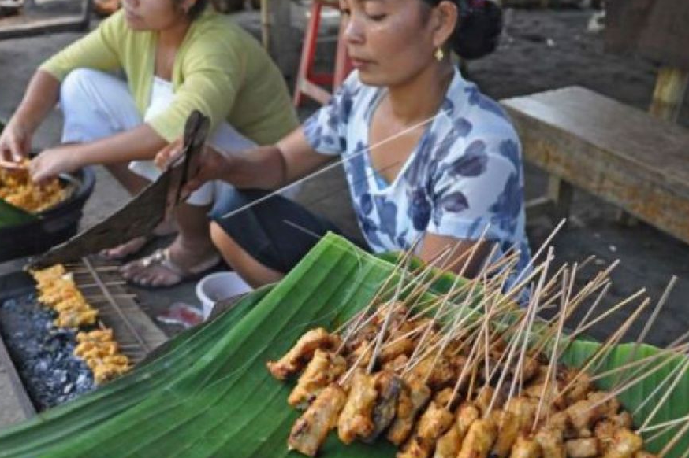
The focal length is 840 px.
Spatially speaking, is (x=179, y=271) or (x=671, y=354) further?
(x=179, y=271)

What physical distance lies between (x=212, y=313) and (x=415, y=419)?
67 centimetres

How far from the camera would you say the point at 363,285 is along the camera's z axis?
7.42ft

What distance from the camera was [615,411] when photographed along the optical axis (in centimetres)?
191

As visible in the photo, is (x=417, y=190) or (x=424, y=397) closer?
(x=424, y=397)

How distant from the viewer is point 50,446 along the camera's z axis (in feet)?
5.51

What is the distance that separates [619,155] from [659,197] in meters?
0.29

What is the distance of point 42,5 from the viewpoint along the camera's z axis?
29.6 feet

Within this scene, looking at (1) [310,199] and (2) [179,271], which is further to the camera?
(1) [310,199]

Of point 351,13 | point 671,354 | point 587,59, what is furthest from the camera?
point 587,59

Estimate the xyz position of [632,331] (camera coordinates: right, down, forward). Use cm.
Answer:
(130, 46, 380)

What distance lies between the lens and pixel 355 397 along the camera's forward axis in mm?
1807

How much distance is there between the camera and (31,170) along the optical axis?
342 centimetres

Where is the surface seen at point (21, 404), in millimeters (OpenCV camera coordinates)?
(-1047, 569, 2726)

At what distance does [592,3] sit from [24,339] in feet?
30.0

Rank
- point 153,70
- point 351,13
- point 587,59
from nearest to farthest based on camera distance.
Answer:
point 351,13, point 153,70, point 587,59

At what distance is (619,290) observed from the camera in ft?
13.9

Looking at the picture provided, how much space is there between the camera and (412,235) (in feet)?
9.11

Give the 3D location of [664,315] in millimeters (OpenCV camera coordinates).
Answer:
(1528, 415, 4029)

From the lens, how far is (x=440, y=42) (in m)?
2.58

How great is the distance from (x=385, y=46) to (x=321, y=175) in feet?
9.35

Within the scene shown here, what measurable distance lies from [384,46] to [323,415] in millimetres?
1209

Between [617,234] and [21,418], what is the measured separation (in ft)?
10.9
